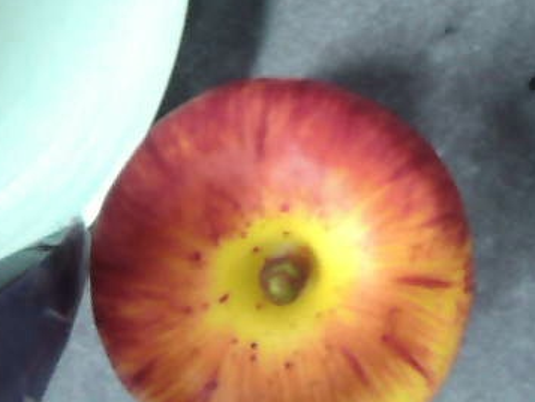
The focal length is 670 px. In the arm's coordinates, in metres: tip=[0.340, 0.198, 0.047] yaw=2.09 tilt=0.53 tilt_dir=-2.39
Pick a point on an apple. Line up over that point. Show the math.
Apple: at (280, 257)
Where the gripper would land: (324, 242)
Gap right in the picture ≈ -0.004 m
Gap up in the picture ≈ -0.001 m
Picture right, in the arm's axes = (cos(yaw), sin(yaw)) = (cos(2.09), sin(2.09)) = (-0.496, 0.868)
Picture up, in the arm's axes = (-sin(yaw), cos(yaw)) = (-0.868, -0.496)
Move = gap right × picture right + gap up × picture up = -0.004 × (-0.496, 0.868) + (-0.001) × (-0.868, -0.496) = (0.003, -0.003) m
Target = tip + move = (0.340, 0.198) + (0.003, -0.003) = (0.343, 0.195) m
Length of the move = √(0.003² + (-0.003)²) = 0.004 m
Lined up before the move (within 0.02 m)? 0.004 < 0.02, so yes
